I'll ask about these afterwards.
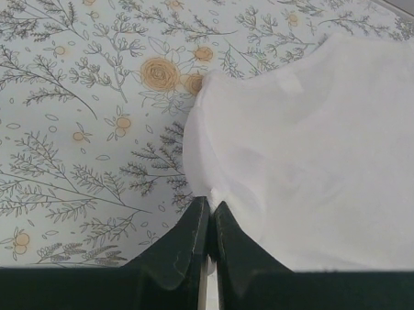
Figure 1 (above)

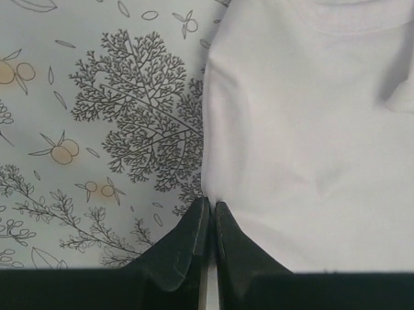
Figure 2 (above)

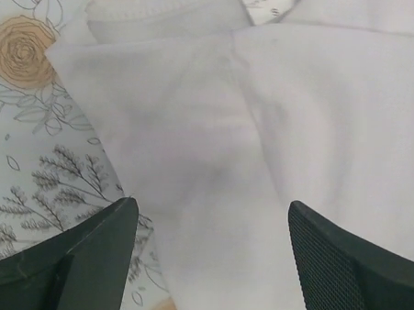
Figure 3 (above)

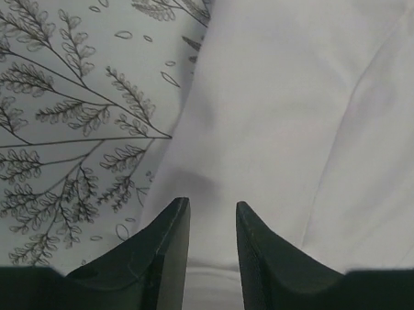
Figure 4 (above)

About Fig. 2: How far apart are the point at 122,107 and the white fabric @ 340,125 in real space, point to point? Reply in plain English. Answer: Around 0.117 m, point to point.
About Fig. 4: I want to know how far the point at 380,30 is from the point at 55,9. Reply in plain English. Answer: It's about 0.143 m.
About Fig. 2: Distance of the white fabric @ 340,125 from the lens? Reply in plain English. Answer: Estimated at 0.198 m.
